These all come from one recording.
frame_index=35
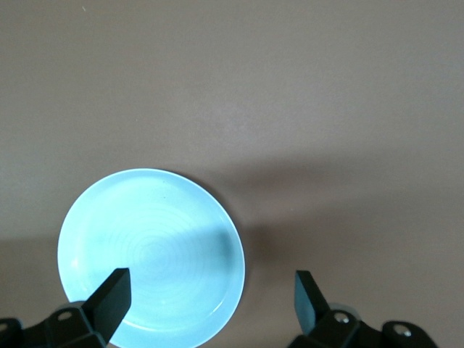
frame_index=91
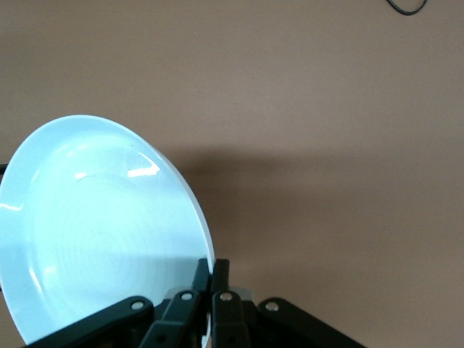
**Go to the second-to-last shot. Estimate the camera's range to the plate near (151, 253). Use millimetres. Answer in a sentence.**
The depth is 282 millimeters.

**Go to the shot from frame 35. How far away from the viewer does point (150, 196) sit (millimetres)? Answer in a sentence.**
Its depth is about 275 millimeters.

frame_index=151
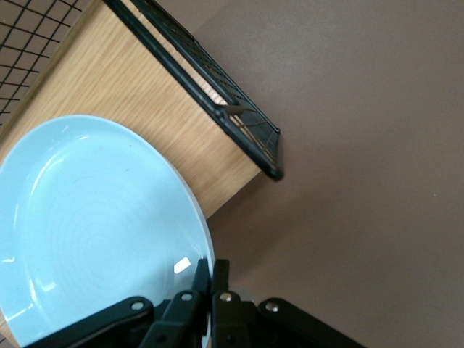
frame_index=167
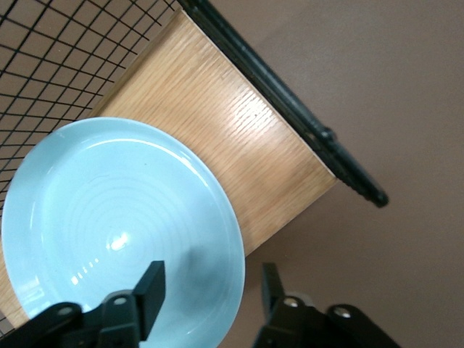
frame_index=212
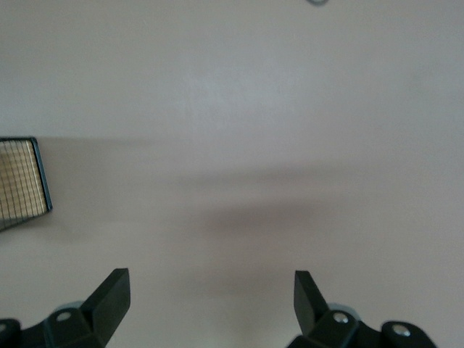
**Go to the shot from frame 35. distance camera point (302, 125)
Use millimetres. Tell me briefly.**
Depth: 257 millimeters.

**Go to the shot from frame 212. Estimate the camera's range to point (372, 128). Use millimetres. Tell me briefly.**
Roughly 541 millimeters.

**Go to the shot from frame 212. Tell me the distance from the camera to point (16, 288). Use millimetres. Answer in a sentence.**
It's about 620 millimeters away.

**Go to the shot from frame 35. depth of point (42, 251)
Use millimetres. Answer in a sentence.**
I'd estimate 296 millimeters.

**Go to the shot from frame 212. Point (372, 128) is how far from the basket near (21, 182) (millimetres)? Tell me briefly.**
Around 695 millimeters.

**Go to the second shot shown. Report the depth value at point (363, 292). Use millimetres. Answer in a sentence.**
The camera is 488 millimeters from point (363, 292).

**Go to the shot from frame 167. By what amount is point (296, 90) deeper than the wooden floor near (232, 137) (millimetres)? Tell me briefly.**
About 138 millimeters.

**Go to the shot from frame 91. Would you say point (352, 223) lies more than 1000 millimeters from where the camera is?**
no

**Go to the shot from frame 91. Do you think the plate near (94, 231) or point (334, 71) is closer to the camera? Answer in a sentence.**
The plate near (94, 231) is the nearer one.

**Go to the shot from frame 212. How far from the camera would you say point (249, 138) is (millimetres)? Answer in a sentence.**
It's 551 millimeters away.

